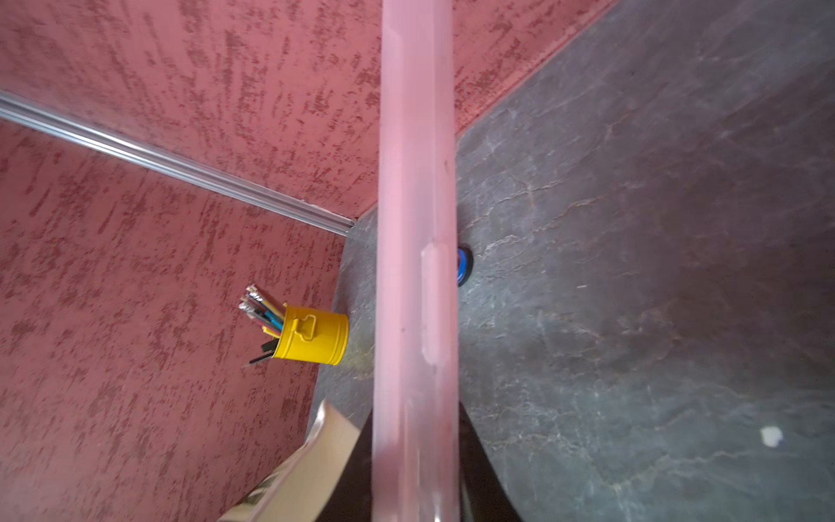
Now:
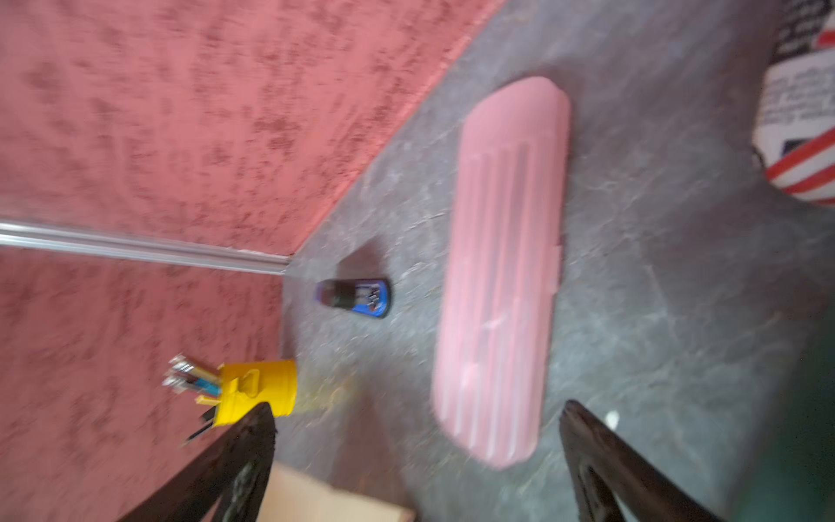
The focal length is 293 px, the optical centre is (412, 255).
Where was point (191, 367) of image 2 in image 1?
[261, 299]
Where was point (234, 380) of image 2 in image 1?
[294, 320]
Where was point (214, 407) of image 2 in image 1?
[275, 340]
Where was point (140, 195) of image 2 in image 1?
[241, 134]
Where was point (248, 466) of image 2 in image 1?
on the gripper
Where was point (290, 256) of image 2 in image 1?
[354, 219]
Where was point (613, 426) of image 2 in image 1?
[773, 442]
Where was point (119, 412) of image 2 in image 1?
[195, 326]
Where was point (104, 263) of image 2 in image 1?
[199, 194]
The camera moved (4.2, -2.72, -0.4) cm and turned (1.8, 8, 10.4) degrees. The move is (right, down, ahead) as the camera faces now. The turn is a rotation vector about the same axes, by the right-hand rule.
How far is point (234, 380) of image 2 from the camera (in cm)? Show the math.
In image 1: (294, 320)
Lens distortion: small, but non-square pixels can throw off triangulation
Depth by eye: about 47.0 cm
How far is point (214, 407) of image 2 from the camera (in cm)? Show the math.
In image 1: (275, 340)
Lens distortion: small, but non-square pixels can throw off triangulation
Depth by eye: about 49.3 cm
